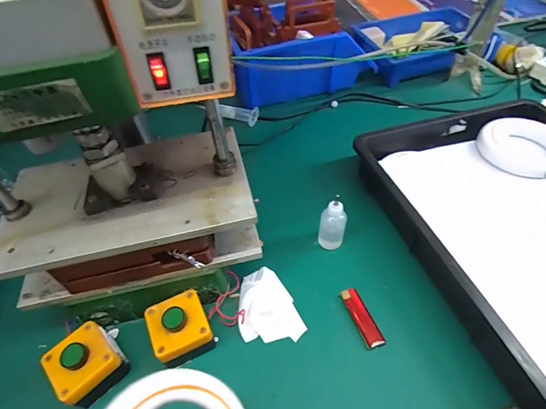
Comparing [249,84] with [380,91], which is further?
[380,91]

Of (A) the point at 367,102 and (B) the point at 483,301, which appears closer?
(B) the point at 483,301

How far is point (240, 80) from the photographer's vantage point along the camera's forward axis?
2.381 ft

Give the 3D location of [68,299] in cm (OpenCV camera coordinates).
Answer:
(-25.1, 11.6, 40.6)

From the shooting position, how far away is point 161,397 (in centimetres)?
27.0

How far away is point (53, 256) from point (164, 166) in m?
0.163

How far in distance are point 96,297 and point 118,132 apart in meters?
0.239

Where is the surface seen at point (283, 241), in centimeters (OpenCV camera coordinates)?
(1.6, 5.9, 53.3)

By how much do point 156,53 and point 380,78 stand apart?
0.693m

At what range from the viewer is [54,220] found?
0.394 meters

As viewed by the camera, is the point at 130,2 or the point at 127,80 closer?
the point at 130,2

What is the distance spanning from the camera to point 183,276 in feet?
1.391

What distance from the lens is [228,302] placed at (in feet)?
1.563

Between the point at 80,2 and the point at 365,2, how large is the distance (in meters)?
1.153

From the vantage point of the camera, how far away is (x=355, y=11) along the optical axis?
1097 mm

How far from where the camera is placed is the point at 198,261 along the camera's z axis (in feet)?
1.335

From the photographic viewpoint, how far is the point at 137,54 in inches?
9.87

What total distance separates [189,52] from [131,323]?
380mm

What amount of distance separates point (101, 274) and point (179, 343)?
0.402ft

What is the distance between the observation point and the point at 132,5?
22.6 centimetres

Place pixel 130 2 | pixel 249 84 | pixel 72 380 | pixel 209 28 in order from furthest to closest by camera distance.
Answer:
pixel 249 84 → pixel 72 380 → pixel 209 28 → pixel 130 2

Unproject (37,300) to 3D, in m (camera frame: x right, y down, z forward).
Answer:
(-0.290, 0.118, 0.405)

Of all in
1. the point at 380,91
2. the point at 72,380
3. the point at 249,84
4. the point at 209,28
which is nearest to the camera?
the point at 209,28
